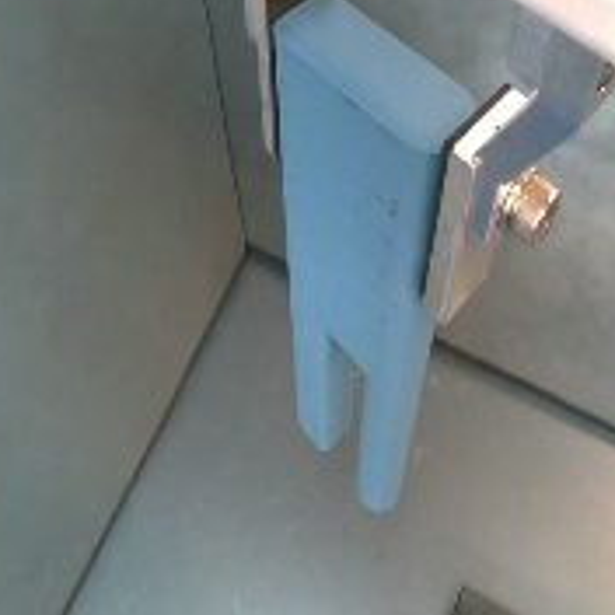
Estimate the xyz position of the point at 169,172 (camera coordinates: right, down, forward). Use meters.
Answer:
(-0.095, -0.070, 0.382)

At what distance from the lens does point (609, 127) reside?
32.7 centimetres

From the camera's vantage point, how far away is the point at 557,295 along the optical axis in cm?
34.9

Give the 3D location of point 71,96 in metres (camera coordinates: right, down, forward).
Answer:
(-0.144, -0.097, 0.341)

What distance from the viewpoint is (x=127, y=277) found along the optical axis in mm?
360

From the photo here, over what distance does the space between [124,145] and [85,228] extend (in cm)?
5.0

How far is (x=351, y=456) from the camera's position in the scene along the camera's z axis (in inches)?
14.21

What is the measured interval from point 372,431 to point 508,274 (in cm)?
19.5

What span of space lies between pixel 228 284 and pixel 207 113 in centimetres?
9.5

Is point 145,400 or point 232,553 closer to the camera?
point 232,553

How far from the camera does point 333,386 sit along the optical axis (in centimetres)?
22.9

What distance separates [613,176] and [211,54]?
282mm

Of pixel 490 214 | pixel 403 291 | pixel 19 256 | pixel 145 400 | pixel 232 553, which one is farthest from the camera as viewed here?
pixel 145 400

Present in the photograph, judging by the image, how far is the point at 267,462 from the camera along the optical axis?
1.187 feet

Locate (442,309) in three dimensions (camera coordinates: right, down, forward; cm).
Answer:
(3.4, 0.0, 13.6)

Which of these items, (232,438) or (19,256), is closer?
(19,256)

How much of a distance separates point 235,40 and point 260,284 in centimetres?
13.5

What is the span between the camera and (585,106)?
92 mm

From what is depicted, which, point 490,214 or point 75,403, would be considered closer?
point 490,214

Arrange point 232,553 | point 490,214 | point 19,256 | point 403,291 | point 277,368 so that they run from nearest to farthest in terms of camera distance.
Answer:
1. point 490,214
2. point 403,291
3. point 19,256
4. point 232,553
5. point 277,368

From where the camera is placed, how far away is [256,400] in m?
0.380

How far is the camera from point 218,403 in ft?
1.248
